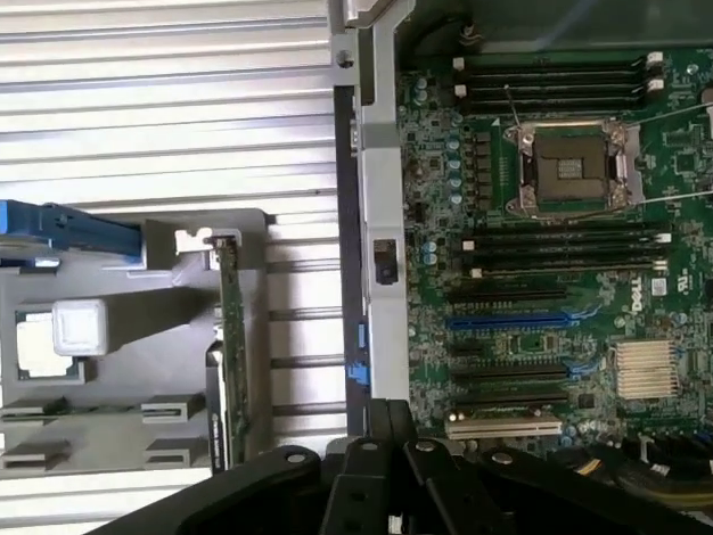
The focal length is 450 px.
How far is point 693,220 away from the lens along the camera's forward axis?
346 mm

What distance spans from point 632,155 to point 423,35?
0.588 ft

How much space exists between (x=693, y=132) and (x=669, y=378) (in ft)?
0.624

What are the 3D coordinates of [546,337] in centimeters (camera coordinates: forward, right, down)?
(34.6, 14.7, 5.4)

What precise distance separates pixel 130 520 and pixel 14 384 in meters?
0.359

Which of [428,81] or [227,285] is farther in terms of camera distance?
[428,81]

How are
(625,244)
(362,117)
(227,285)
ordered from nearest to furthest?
(362,117)
(227,285)
(625,244)

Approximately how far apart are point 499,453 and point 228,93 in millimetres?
351

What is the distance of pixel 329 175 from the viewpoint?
0.366m

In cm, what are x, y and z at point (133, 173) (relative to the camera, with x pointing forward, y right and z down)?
(36.7, -18.4, -7.7)

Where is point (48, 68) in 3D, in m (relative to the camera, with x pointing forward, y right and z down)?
(0.369, -0.256, -0.165)

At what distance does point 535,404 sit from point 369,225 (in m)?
0.235

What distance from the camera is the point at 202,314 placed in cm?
36.1

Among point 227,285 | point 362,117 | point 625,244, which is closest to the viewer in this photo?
point 362,117

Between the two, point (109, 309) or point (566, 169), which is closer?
point (109, 309)

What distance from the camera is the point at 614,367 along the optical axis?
34.5 cm

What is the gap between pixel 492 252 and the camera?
0.342 meters

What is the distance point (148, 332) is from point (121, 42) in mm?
251

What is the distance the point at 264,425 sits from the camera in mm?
358

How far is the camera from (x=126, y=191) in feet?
1.205

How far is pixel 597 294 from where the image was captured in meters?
0.346

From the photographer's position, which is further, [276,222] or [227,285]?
[276,222]

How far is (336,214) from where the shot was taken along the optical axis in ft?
1.201
